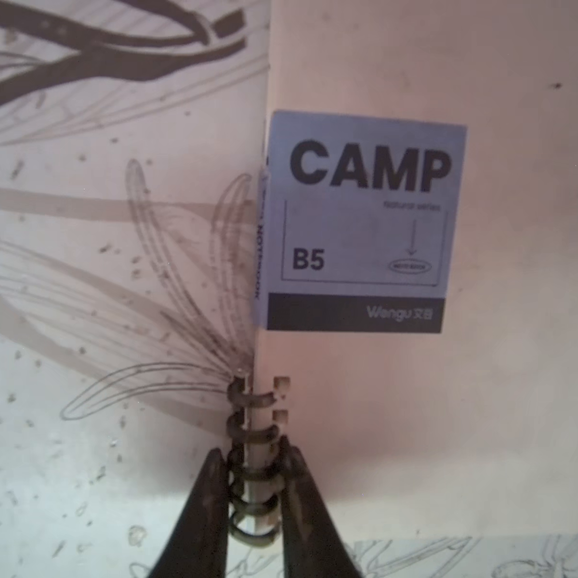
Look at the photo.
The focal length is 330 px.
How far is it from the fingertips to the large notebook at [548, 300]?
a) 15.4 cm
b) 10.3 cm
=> b)
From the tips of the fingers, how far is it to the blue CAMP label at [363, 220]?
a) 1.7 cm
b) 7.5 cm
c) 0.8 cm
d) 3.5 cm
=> b)
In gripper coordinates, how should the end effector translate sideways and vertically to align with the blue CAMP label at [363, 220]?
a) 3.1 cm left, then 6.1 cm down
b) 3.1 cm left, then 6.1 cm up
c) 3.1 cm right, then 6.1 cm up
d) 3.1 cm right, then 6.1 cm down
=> c)
